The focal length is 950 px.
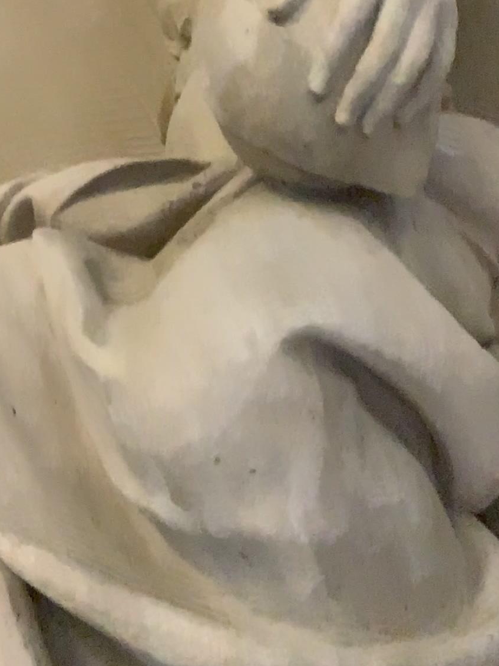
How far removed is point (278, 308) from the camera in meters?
1.14

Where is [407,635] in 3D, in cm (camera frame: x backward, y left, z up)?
(-123, -20, -38)

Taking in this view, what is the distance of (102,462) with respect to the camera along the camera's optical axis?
1.29m

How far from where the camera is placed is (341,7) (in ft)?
3.90

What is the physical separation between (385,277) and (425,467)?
0.95 ft

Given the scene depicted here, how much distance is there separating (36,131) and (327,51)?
6.71ft

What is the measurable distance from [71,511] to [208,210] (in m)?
0.48

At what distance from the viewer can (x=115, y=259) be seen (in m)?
1.52

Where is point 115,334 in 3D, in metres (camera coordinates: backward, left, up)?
(-1.23, 0.17, 0.00)

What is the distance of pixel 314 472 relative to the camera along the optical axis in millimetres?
1132

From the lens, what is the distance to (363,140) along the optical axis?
1.26 meters

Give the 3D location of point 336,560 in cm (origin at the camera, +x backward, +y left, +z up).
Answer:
(-116, -10, -27)

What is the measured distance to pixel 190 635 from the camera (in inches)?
44.4

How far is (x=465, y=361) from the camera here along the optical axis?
50.1 inches

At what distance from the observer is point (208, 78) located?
4.36 ft
